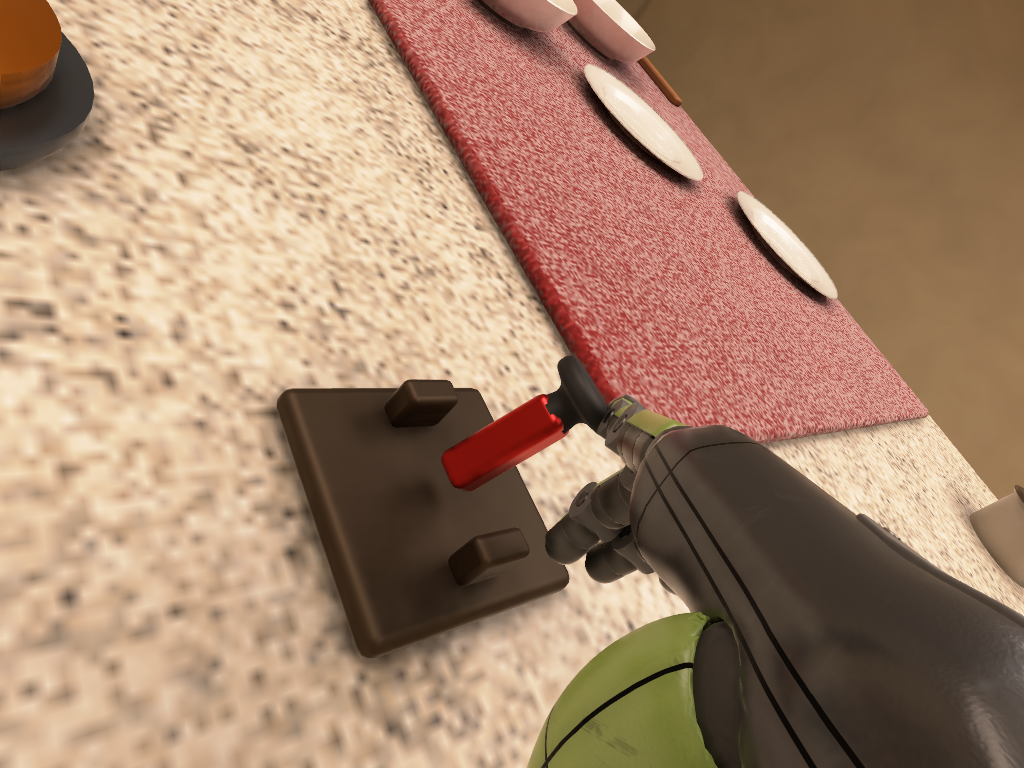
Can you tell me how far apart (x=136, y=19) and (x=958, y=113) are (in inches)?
175.94

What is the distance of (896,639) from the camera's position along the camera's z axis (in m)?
0.071

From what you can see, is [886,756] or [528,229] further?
[528,229]

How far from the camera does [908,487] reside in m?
0.669

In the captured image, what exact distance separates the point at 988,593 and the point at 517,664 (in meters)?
0.602

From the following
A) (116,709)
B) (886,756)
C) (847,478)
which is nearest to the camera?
(886,756)

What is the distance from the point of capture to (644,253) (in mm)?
557

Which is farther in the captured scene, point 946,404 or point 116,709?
point 946,404

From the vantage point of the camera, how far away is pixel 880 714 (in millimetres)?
67

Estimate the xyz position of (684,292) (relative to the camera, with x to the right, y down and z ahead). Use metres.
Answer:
(0.148, -0.079, 0.560)

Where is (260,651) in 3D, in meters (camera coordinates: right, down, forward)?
(-0.072, 0.077, 0.187)

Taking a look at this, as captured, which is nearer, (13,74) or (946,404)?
(13,74)

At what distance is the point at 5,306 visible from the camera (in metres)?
0.202

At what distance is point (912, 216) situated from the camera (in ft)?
12.457

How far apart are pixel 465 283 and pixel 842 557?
30.8cm

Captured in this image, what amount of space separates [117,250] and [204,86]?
141mm

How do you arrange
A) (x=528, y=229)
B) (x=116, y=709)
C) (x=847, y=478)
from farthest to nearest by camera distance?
(x=847, y=478) > (x=528, y=229) > (x=116, y=709)

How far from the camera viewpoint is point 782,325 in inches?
27.21

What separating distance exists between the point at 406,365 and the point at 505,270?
138 millimetres

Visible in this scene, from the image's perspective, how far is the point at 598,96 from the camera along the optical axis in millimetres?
738

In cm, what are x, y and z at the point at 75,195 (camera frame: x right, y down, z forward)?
(-16.3, -7.1, 24.4)

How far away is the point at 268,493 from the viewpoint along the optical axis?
219mm

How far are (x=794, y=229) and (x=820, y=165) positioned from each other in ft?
1.359
